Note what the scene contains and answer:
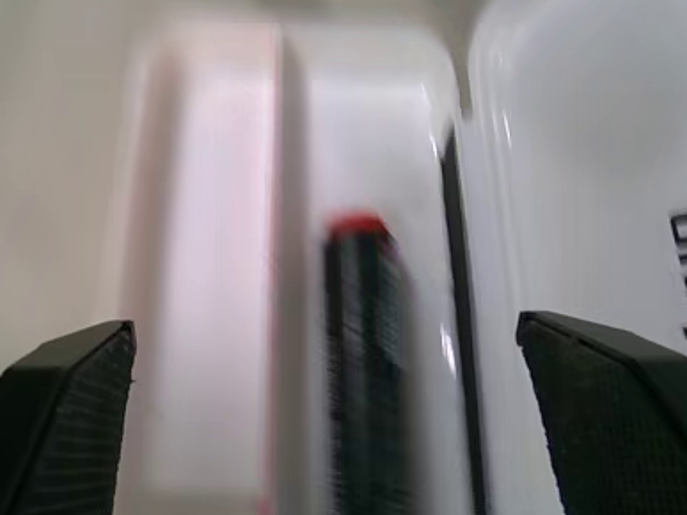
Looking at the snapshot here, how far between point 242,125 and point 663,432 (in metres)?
0.17

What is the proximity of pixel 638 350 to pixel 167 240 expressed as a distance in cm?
15.0

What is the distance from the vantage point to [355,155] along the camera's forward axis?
221 mm

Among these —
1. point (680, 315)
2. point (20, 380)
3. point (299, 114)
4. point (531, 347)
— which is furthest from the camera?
point (299, 114)

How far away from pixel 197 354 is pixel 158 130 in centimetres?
7.4

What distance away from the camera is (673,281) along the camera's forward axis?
0.16 m

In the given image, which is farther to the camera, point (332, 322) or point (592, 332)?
point (332, 322)

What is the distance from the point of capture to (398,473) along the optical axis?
0.546 ft

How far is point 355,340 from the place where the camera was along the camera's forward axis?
0.581 ft

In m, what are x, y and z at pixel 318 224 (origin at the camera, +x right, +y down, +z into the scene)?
(-0.008, -0.010, 0.208)

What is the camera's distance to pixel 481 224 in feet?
0.69

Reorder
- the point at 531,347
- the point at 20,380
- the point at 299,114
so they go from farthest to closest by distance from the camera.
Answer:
1. the point at 299,114
2. the point at 531,347
3. the point at 20,380

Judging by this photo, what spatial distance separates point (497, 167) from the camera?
8.54 inches

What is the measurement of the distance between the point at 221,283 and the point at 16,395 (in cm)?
13.1

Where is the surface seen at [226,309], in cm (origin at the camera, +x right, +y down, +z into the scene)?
(-3.3, 1.5, 19.6)

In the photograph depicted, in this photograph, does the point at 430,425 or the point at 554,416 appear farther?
the point at 430,425

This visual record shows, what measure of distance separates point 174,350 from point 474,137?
113mm

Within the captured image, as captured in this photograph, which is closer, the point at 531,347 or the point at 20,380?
the point at 20,380

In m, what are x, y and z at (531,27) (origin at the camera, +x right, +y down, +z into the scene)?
(0.055, -0.067, 0.213)

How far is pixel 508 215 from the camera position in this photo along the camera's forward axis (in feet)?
0.68

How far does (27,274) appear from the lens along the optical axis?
0.19 metres

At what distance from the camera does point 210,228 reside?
8.13 inches
